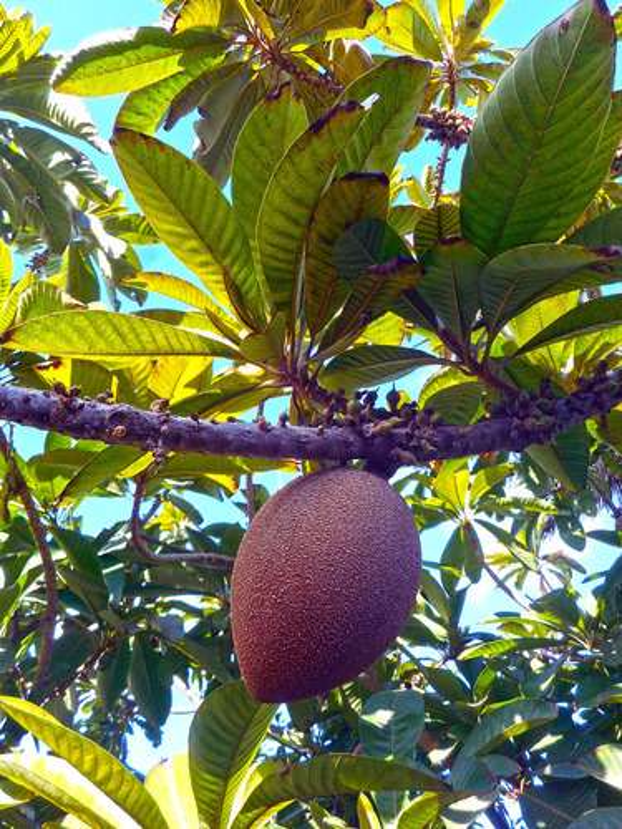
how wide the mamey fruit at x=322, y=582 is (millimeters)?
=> 108mm
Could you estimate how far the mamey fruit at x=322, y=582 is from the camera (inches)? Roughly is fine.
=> 24in
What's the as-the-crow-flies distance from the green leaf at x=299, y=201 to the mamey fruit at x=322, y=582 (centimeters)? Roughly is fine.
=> 24cm
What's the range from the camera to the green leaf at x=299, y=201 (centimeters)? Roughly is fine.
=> 66cm
